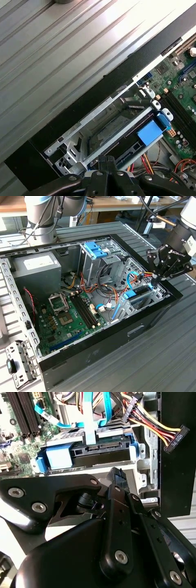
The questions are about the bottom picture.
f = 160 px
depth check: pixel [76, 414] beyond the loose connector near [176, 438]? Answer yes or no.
Yes
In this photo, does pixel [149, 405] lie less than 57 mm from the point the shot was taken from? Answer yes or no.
No
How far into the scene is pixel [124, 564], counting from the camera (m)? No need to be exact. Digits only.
0.06
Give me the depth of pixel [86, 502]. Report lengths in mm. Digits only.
112
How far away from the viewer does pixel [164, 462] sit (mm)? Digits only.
156
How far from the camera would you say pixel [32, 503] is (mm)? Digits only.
75
